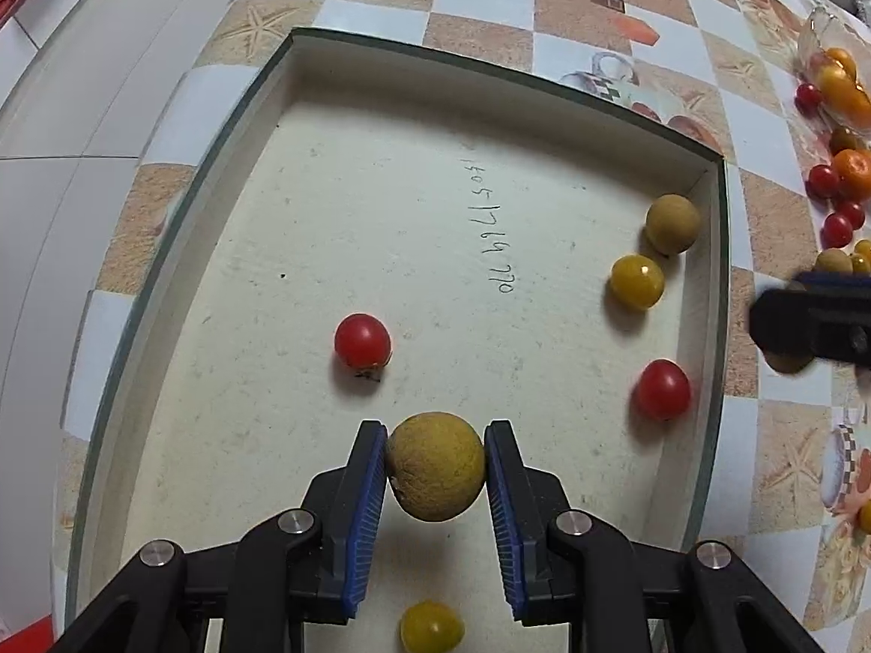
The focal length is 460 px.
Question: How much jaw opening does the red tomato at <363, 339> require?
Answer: 1.9 centimeters

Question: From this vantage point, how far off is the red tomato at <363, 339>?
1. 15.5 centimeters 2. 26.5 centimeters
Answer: 1.

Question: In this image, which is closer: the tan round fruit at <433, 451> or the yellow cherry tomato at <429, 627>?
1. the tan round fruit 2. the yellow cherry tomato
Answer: 1.

